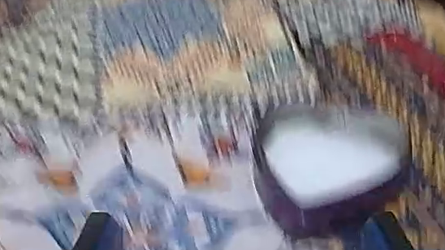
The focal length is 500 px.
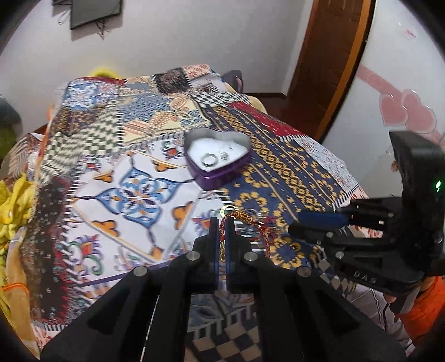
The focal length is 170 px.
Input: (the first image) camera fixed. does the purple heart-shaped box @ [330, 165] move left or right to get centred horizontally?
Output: Left.
